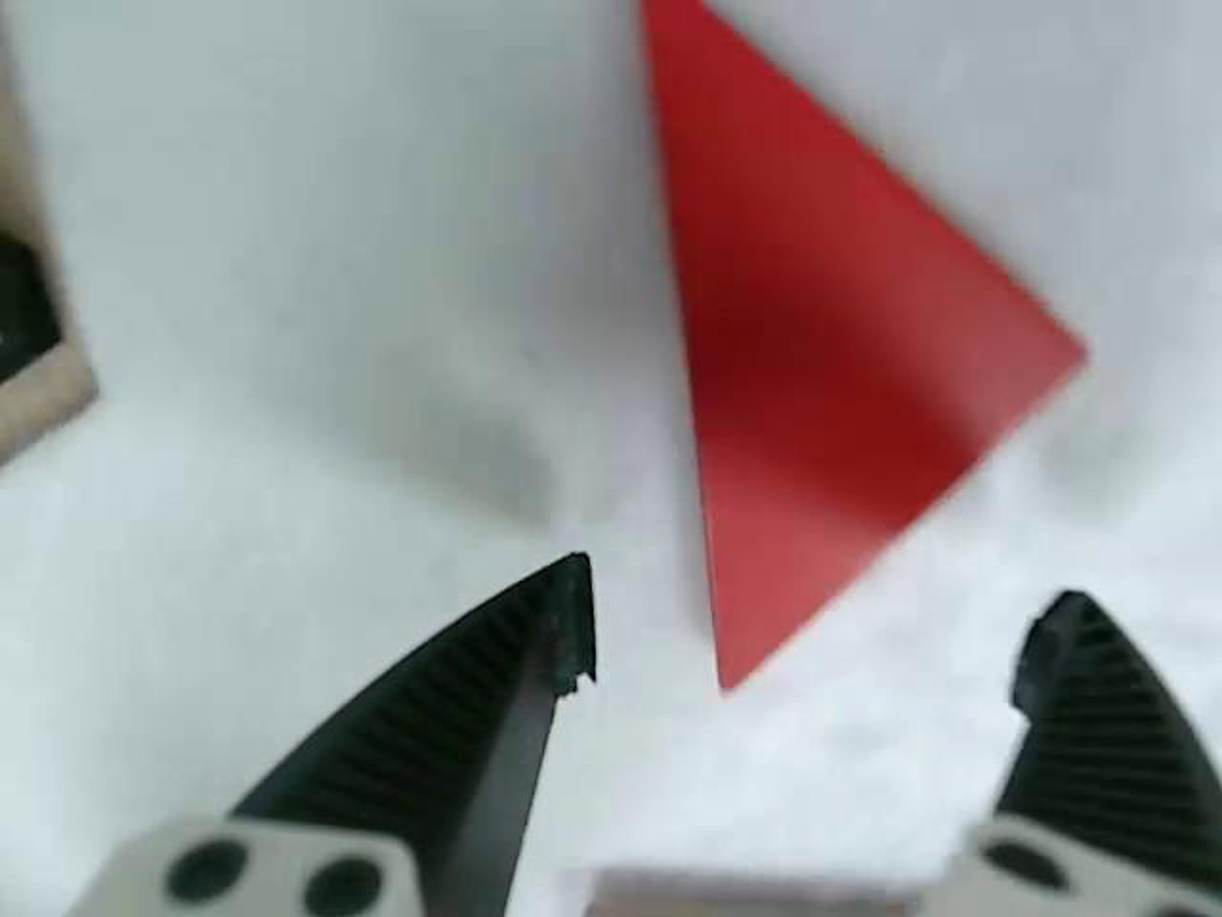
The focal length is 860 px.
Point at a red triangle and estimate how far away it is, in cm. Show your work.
Location: (821, 383)
Edge pixels: (686, 344), (1038, 302)
Size in the image = √((1038 − 686)² + (344 − 302)²) = 354 px
Real size ≈ 4.7 cm
Depth = focal length × real size / size in the image = 860 × 4.7 / 354 = 11.4 cm
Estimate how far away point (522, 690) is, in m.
0.104
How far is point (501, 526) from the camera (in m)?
0.135
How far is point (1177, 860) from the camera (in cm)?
7.6
